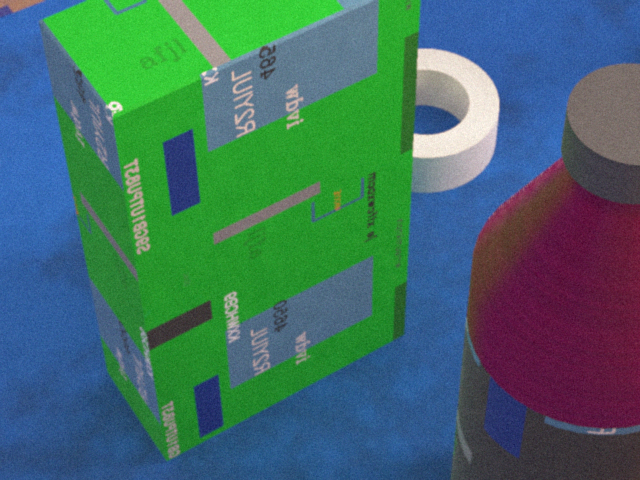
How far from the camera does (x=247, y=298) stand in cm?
49.9

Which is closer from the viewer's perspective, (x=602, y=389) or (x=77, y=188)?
(x=602, y=389)

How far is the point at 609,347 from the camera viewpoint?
39.2 cm

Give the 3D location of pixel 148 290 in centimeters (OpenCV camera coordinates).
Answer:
(-4.7, 1.4, 46.9)

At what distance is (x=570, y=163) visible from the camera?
375mm

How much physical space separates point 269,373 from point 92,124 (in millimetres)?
133

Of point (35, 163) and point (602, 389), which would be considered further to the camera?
point (35, 163)

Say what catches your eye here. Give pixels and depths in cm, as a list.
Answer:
- box [237, 193]: 46.1 cm

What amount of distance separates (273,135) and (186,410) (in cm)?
11.1

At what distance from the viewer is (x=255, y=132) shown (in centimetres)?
44.7

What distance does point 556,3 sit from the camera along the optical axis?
2.179 ft

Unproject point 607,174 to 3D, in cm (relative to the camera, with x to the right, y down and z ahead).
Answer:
(6.2, -1.4, 36.6)

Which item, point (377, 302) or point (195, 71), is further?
point (377, 302)

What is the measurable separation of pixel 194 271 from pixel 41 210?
0.473 ft

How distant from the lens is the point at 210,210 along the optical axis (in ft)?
1.506

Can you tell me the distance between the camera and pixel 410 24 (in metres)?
0.452

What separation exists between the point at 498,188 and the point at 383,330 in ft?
0.266

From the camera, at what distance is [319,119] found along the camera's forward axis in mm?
458
